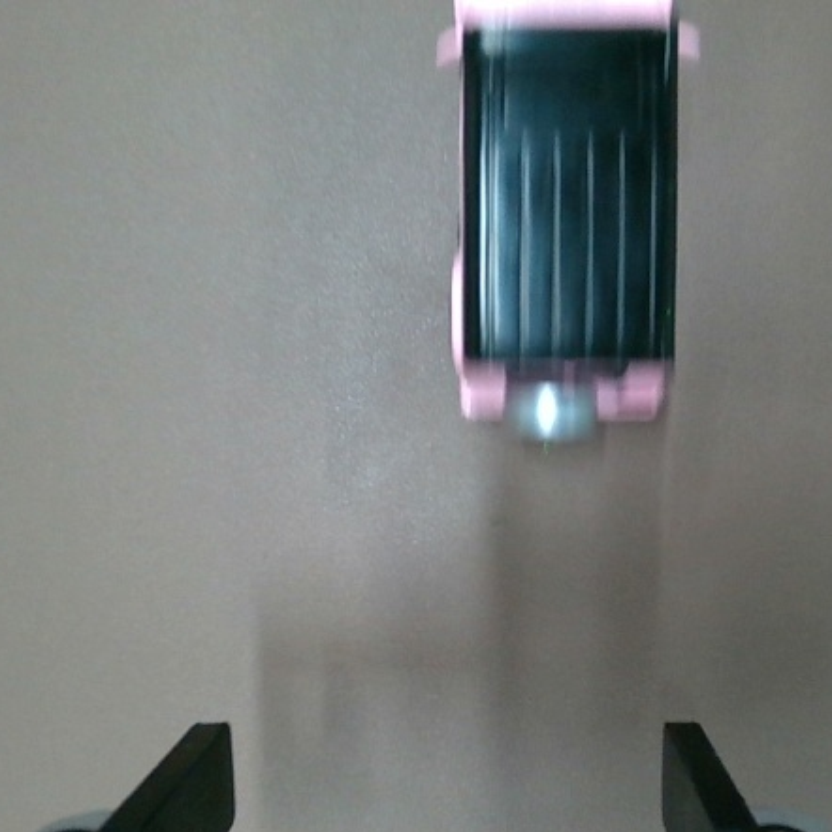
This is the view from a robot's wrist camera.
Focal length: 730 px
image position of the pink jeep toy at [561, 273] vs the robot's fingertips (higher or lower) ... Higher.
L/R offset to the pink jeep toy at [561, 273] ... 2 cm to the right.
